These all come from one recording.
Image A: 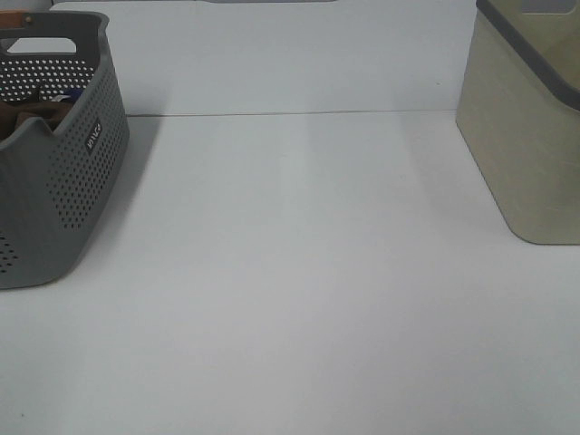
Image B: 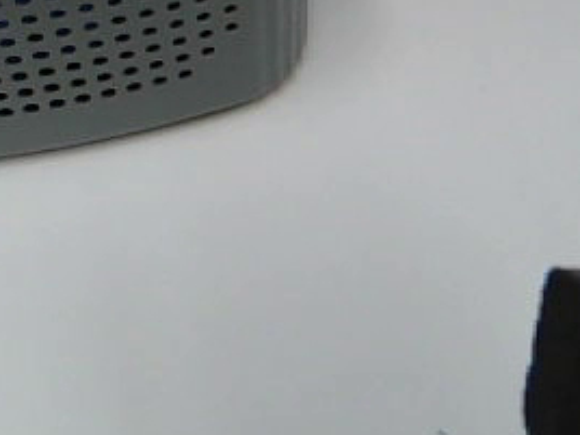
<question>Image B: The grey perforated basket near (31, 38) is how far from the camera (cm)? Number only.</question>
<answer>37.2</answer>
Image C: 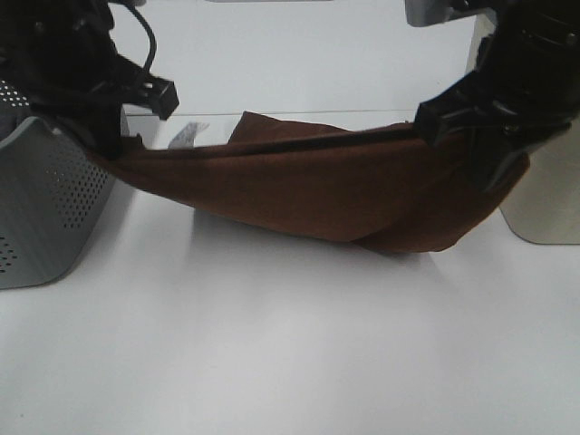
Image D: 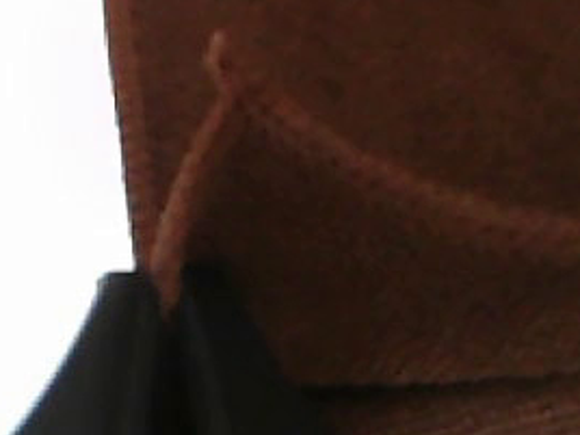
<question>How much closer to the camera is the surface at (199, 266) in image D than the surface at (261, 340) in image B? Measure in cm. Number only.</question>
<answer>27.0</answer>
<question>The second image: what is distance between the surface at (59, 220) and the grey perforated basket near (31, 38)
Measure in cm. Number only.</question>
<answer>8.4</answer>
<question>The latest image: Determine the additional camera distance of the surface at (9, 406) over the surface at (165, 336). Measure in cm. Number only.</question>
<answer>23.8</answer>
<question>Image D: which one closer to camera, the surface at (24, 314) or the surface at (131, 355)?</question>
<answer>surface at (131, 355)</answer>
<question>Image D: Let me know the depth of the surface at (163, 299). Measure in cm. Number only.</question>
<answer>10.9</answer>
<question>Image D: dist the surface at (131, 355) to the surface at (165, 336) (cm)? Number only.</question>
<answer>0.6</answer>
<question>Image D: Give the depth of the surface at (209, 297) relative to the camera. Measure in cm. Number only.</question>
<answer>11.0</answer>
